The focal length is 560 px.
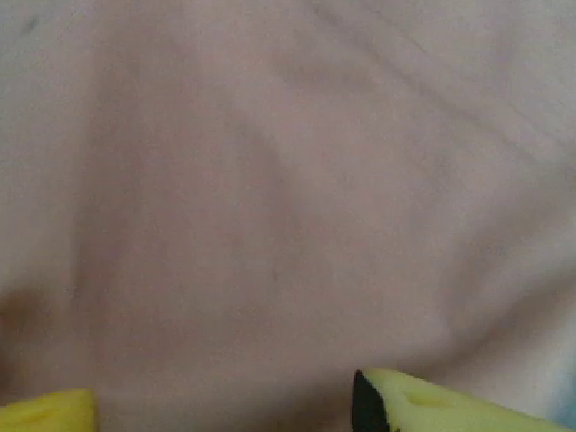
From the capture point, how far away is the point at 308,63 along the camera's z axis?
0.357 ft

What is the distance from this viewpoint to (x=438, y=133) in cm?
11.5

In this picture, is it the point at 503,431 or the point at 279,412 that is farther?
the point at 279,412

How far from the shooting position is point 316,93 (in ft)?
0.360

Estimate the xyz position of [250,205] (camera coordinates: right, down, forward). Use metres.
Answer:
(-0.007, -0.002, 0.109)

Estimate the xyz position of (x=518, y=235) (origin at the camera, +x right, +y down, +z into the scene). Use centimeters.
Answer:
(4.6, 0.4, 12.1)

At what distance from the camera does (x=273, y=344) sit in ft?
0.344

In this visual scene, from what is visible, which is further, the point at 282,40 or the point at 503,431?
the point at 282,40

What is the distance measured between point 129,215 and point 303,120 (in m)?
0.038

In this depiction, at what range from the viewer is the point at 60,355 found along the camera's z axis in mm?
98

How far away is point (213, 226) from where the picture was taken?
0.344ft

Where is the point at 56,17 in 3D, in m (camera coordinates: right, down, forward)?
(-0.043, -0.037, 0.098)

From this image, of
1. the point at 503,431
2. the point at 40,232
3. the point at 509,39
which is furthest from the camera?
the point at 509,39

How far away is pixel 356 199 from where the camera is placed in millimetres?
114

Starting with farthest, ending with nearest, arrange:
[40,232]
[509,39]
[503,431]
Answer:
[509,39], [40,232], [503,431]

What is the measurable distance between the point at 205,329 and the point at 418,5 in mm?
74

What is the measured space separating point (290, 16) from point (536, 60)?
5.0 centimetres

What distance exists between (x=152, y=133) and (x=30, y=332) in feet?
0.139

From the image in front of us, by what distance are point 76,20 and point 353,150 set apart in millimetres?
59

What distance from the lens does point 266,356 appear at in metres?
0.104

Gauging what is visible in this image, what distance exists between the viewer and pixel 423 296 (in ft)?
0.388

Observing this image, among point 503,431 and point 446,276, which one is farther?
point 446,276
